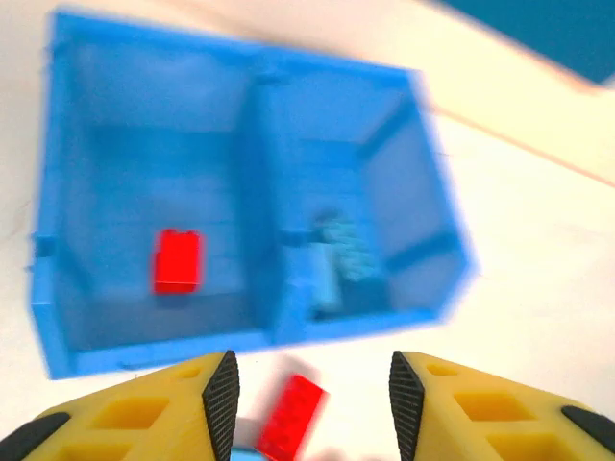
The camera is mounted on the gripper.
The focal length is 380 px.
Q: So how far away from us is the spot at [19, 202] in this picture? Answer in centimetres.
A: about 30.5 centimetres
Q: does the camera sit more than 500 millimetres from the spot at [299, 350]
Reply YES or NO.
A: NO
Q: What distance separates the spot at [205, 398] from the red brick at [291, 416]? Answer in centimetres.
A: about 26.3 centimetres
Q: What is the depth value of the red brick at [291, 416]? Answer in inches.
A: about 11.9 inches
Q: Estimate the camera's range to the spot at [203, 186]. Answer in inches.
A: about 14.3 inches
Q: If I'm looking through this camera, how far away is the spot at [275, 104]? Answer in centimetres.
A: about 29.6 centimetres
